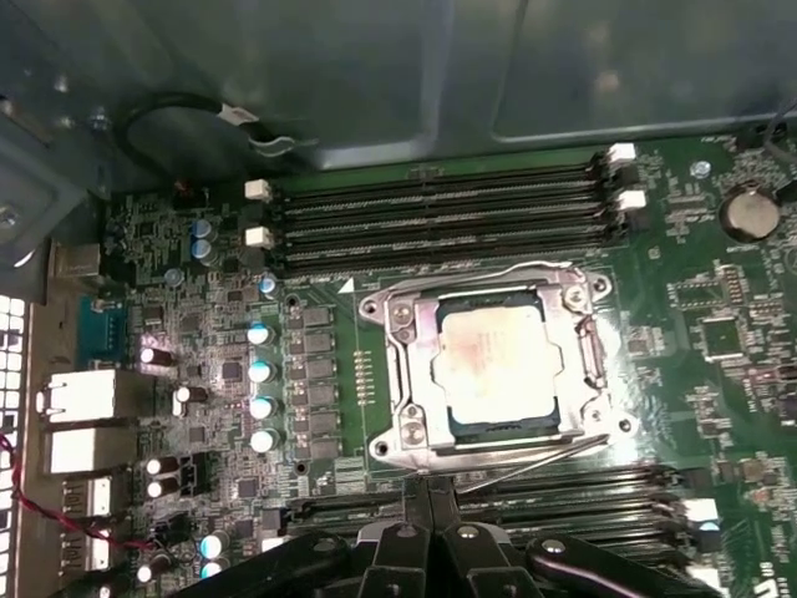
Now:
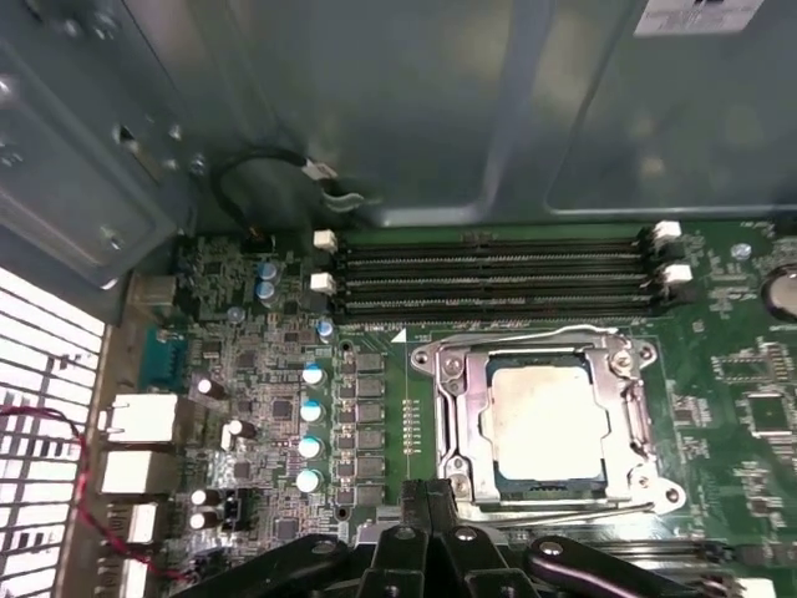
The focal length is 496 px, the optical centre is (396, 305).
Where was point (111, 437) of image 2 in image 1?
[52, 418]
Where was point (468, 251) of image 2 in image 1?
[414, 189]
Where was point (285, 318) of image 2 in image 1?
[227, 276]
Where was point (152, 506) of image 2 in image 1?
[107, 480]
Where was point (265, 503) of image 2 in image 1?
[224, 465]
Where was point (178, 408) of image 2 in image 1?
[117, 382]
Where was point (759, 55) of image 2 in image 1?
out of view
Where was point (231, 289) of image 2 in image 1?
[166, 250]
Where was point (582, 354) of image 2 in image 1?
[534, 291]
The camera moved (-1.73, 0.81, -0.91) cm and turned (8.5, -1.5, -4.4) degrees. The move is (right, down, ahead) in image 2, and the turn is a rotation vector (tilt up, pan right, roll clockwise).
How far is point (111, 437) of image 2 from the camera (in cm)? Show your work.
In image 1: (52, 418)
Lens distortion: small
Corrected for the turn = (52, 418) rotated by (-8.5, 1.5, 4.4) degrees = (46, 468)
Shift in x = 46 - 111 = -65 px
Pixels from centre = 46 - 396 = -350 px
Depth = (focal length × move right - pixels from centre × move ahead) / shift = (496 × (-1.73) - (-350) × (-0.91)) / (-65) = (-858.08 - 318.5) / (-65) = -1176.58 / (-65) = 18.1 cm
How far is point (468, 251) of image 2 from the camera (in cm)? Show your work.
In image 1: (414, 189)
Lens distortion: small
Corrected for the turn = (414, 189) rotated by (-8.5, 1.5, 4.4) degrees = (432, 267)
Shift in x = 432 - 468 = -36 px
Pixels from centre = 432 - 396 = 36 px
Depth = (focal length × move right - pixels from centre × move ahead) / shift = (496 × (-1.73) - 36 × (-0.91)) / (-36) = (-858.08 - (-32.76)) / (-36) = -825.32 / (-36) = 22.9 cm
